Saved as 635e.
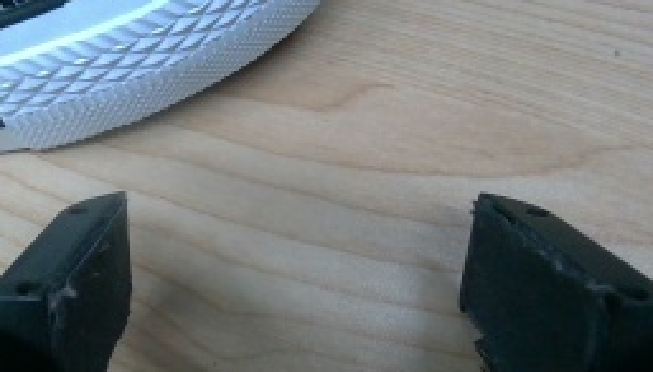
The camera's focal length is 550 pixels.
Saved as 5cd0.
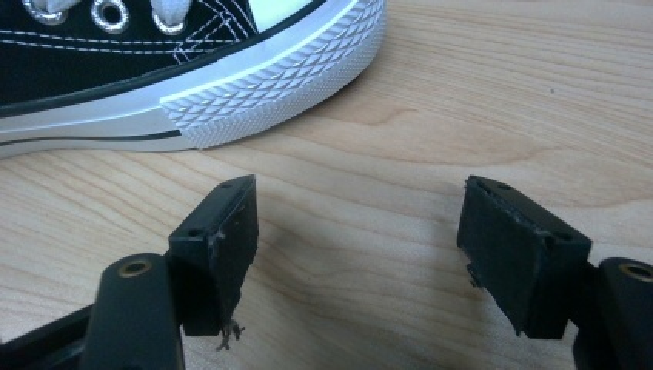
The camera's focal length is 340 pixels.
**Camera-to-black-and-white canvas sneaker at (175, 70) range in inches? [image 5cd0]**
about 4.1 inches

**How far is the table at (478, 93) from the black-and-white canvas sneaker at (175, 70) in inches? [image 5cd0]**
about 4.6 inches

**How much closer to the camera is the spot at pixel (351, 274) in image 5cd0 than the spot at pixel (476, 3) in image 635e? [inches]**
2.2 inches

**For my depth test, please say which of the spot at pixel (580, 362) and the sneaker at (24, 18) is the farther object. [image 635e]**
the sneaker at (24, 18)

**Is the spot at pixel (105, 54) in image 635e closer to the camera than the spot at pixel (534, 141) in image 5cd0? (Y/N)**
Y

